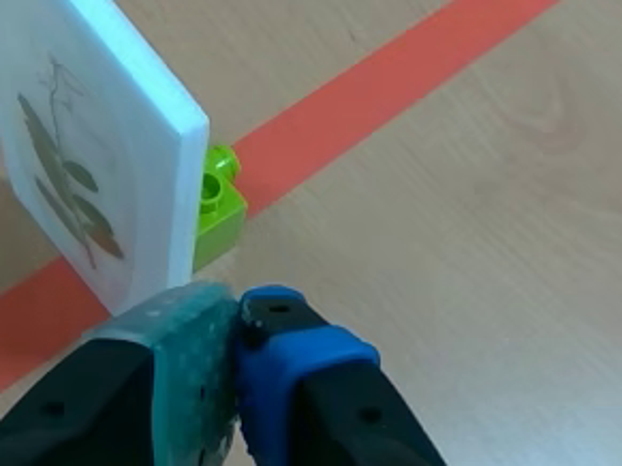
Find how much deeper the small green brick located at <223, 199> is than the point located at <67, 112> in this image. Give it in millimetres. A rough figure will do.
51 mm
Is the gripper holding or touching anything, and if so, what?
The fingertips look closed together with nothing clearly held between them, though they may be touching the white object beside them.
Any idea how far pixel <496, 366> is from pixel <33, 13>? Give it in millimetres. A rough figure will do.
137 mm
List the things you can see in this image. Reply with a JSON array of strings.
["white slab with a leaf design", "lime-green toy brick", "red stripe", "wood-look surface", "gripper with teal and blue fingertips"]
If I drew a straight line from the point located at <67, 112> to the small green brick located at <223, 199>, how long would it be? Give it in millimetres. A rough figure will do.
57 mm
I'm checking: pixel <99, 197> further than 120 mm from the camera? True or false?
true
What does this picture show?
A gripper with teal and blue fingertips is over a light wood-look surface with a red stripe, near a white slab with a leaf design and a lime-green toy brick.
